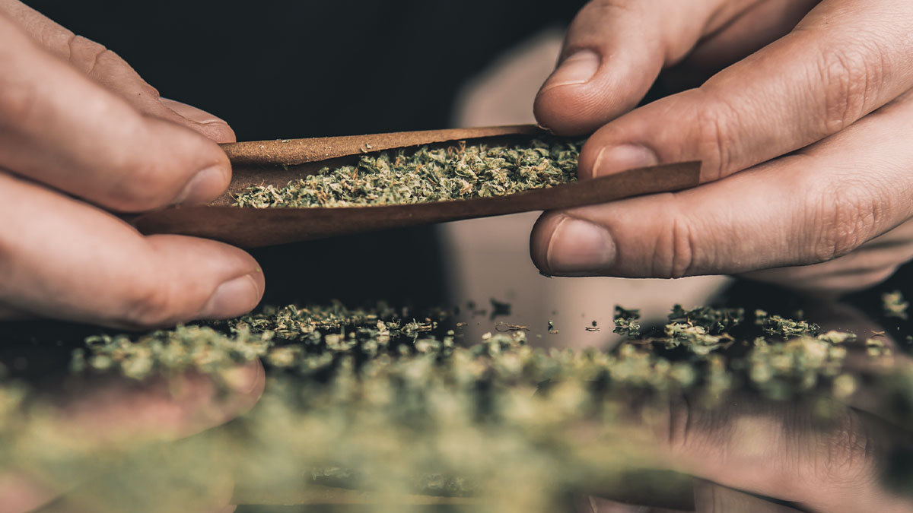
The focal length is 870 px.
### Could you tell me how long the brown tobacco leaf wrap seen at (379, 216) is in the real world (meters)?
approx. 0.103 metres

